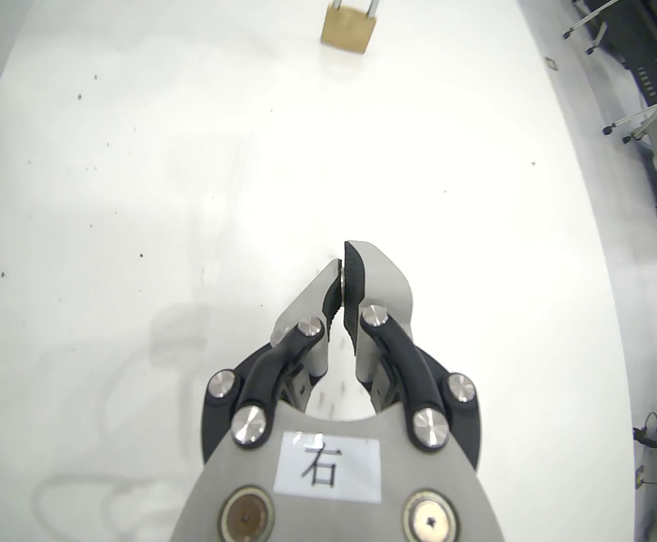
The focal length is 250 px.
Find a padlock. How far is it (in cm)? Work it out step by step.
Location: (348, 27)
Edges: (325, 17), (374, 28)
Size in the image = sqrt((374 - 325)**2 + (28 - 17)**2) = 50 px
True size ~ 4.4 cm
Distance from the camera = focal length * true size / size in the image = 250 * 4.4 / 50 = 22.0 cm
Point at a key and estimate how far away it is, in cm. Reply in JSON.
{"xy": [341, 279], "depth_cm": 11.4}
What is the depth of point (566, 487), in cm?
18.6
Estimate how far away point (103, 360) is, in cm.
13.5
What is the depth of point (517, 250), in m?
0.219
